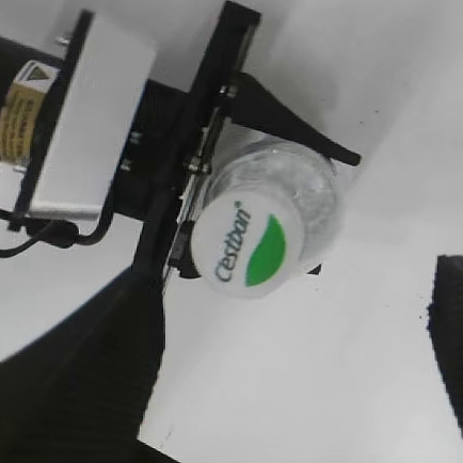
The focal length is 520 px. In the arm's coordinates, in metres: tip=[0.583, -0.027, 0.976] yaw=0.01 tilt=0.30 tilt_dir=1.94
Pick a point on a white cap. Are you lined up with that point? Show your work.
White cap: pixel (249, 234)
Where the gripper would land: (308, 262)
Offset right in the picture ~ -0.016 m
Offset up in the picture ~ 0.009 m
Picture right, in the arm's axes = (cos(yaw), sin(yaw)) = (cos(0.01), sin(0.01)) = (1.000, 0.010)
Picture up, in the arm's axes = (-sin(yaw), cos(yaw)) = (-0.010, 1.000)
Move = offset right * picture right + offset up * picture up = -0.016 * (1.000, 0.010) + 0.009 * (-0.010, 1.000) = (-0.016, 0.009) m
Goal = tip + move = (0.583, -0.027) + (-0.016, 0.009) = (0.567, -0.018) m
Length of the move = sqrt((-0.016)**2 + 0.009**2) = 0.018 m
Lined up (within 0.02 m)? 0.018 < 0.02, so yes
